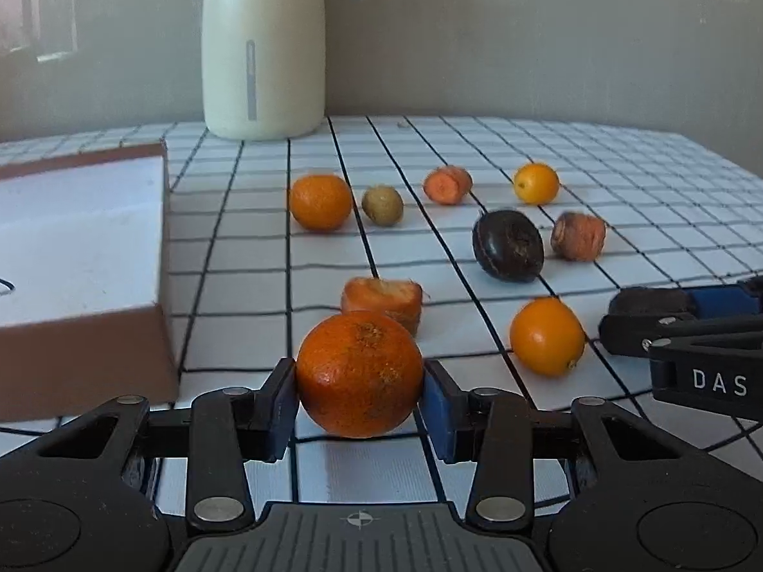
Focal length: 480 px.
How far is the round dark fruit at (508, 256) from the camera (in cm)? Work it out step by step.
Physical span ≈ 4.0 cm
Opposite edges: (508, 209), (508, 282)
Span in pixels = 282 − 209 = 73 px
Depth = focal length × physical span ÷ span in pixels = 480 × 4.0 ÷ 73 = 26.3 cm
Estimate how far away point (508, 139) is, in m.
0.514
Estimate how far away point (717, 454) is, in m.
0.143
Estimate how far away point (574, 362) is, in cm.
18.0
